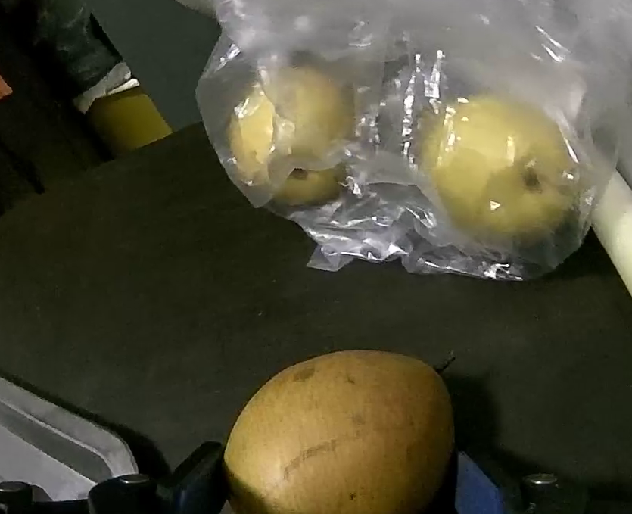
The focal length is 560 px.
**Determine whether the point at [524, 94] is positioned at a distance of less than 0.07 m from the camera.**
No

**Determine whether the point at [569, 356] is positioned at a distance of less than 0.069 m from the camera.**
No

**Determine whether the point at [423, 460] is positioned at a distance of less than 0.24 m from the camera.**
Yes

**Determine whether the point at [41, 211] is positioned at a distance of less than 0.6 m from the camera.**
Yes

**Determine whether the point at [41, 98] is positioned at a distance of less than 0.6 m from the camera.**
No

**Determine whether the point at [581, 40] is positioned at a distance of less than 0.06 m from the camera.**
No

